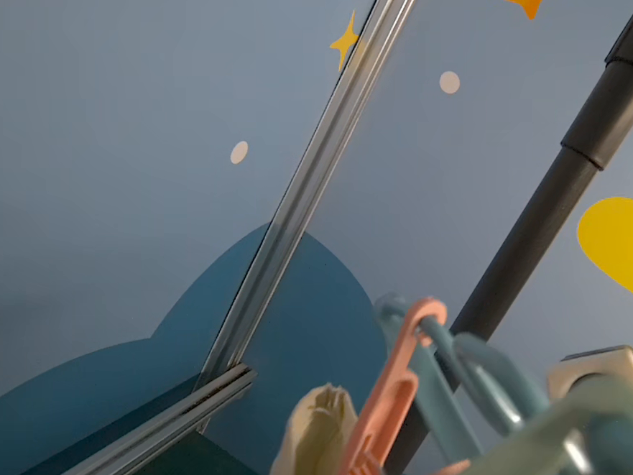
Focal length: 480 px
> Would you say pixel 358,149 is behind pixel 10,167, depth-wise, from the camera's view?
yes
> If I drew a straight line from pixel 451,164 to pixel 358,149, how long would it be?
~12.6cm
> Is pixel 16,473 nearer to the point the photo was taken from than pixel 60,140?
no
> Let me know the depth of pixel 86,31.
~32.0cm
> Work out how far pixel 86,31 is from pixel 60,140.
~6.4cm
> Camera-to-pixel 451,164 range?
~61.9cm
